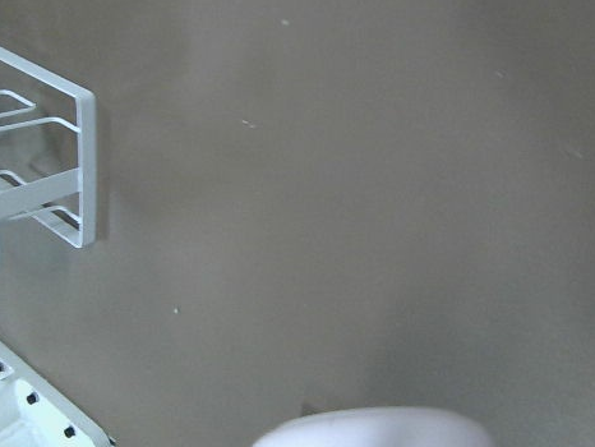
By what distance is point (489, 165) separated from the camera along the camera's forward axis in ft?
0.89

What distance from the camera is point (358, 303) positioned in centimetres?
35.2

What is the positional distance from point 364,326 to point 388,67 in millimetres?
156

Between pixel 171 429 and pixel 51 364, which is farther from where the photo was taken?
pixel 51 364

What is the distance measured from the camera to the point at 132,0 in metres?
0.37

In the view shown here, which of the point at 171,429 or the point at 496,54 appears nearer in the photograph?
the point at 496,54

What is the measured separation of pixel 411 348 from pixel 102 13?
0.29 metres

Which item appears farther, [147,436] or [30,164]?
[147,436]

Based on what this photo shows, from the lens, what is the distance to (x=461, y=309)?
1.021 feet

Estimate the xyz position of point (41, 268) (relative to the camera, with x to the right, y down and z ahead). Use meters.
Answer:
(-0.237, 0.041, 0.563)

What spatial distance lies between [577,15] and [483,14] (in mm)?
39

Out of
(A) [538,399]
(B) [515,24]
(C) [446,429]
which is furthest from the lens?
(A) [538,399]

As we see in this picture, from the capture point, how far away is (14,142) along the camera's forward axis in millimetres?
513

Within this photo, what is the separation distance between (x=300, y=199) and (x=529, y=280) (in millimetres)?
135

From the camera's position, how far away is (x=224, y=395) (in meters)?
0.47

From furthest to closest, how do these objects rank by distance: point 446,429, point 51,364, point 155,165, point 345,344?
1. point 51,364
2. point 155,165
3. point 345,344
4. point 446,429

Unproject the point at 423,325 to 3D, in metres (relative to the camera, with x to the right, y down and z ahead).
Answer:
(0.070, 0.056, 0.330)

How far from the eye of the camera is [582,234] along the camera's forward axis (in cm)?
25.9

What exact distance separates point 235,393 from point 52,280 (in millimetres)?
218

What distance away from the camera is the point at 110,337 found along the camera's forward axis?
53.4 centimetres

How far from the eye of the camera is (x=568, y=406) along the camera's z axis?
29.5 cm

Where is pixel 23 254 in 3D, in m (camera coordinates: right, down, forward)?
(-0.259, 0.029, 0.575)

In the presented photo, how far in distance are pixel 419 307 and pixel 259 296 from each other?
0.12m
